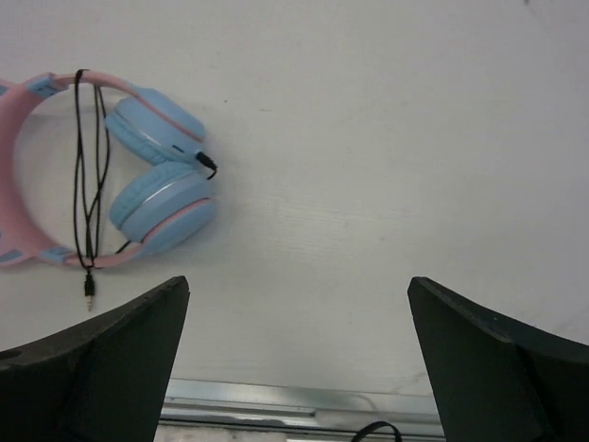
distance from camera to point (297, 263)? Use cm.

36.7 cm

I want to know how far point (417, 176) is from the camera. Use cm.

39.0 cm

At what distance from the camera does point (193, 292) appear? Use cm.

35.7 cm

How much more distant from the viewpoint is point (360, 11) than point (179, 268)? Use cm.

6.2 cm

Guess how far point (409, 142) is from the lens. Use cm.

39.7 cm

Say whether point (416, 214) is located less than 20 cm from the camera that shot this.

no

